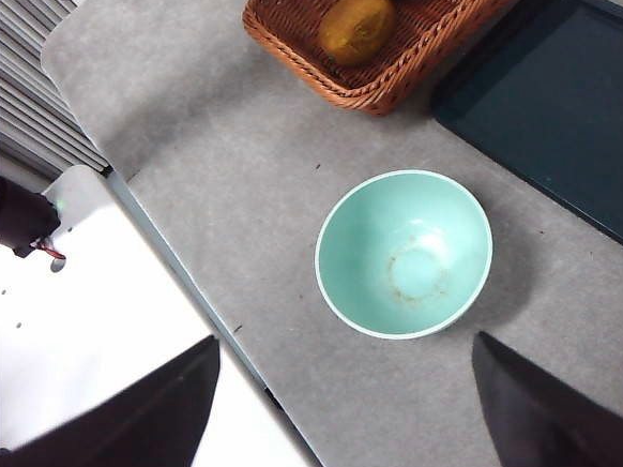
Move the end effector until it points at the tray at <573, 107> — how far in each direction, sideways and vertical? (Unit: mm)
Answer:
right: 175; up: 27
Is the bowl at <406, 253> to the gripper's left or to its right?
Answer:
right
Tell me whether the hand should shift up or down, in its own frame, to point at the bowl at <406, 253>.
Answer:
down
